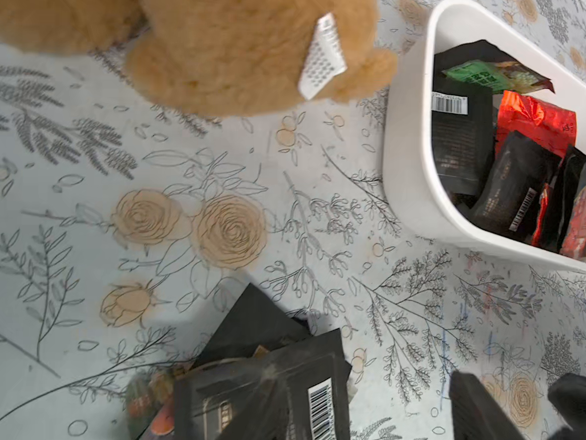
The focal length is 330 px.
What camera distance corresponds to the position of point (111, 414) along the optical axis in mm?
170

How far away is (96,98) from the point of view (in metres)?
0.188

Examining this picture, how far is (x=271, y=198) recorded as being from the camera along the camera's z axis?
20.9cm

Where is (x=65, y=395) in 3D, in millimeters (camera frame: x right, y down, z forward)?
(-91, 68, 167)

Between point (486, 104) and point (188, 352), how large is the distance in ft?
0.821

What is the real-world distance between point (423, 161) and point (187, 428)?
0.512ft

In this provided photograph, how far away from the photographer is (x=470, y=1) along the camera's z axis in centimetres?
20.7

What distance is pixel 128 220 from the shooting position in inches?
7.25

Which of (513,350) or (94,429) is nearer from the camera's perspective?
(94,429)

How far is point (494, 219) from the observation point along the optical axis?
0.746ft

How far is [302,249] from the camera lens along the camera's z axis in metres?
0.210

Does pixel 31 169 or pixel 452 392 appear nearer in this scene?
pixel 452 392

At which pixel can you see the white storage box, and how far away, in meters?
[406, 146], 0.195 meters

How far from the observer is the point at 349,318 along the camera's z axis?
213 mm

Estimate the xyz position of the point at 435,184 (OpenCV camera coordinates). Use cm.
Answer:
(7.8, -1.8, 17.0)

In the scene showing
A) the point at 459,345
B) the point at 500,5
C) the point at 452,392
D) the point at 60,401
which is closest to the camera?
the point at 452,392

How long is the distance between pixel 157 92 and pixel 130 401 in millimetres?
135

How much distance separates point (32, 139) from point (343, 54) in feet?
0.476

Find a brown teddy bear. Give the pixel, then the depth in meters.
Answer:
(189, 1), 0.131 meters
